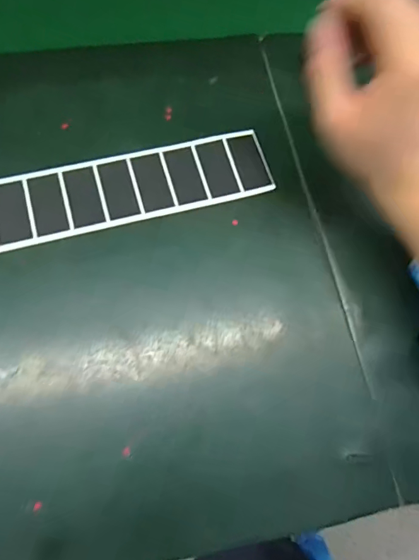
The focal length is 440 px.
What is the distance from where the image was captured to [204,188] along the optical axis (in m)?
0.34

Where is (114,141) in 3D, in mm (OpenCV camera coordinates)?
(-78, -113, 347)

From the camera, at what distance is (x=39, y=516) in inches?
10.61

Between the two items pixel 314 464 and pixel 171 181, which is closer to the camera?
pixel 314 464

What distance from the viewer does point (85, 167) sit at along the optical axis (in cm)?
33.6

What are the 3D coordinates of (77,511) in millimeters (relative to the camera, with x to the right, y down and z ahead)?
(-81, 140, 273)

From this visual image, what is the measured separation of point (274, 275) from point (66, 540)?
8.64 inches

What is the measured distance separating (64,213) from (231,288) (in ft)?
0.45

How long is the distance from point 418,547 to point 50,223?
1071mm

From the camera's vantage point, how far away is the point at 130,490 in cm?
27.8

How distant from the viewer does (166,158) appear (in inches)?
13.65

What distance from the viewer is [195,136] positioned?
35.8cm

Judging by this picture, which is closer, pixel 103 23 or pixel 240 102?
pixel 240 102

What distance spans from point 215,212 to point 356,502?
22.1 cm

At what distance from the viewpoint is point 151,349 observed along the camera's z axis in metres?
0.30

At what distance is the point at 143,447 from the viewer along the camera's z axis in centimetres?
28.6

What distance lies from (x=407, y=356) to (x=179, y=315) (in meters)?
0.16

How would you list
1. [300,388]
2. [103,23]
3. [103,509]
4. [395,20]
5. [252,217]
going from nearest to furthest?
[395,20] < [103,509] < [300,388] < [252,217] < [103,23]

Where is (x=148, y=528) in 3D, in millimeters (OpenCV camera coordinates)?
(-37, 149, 273)

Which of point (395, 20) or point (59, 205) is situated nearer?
point (395, 20)

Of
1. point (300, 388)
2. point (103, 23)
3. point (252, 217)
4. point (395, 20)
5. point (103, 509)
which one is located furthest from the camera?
point (103, 23)

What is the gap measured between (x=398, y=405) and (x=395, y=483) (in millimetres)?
49

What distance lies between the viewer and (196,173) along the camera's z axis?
1.131 feet
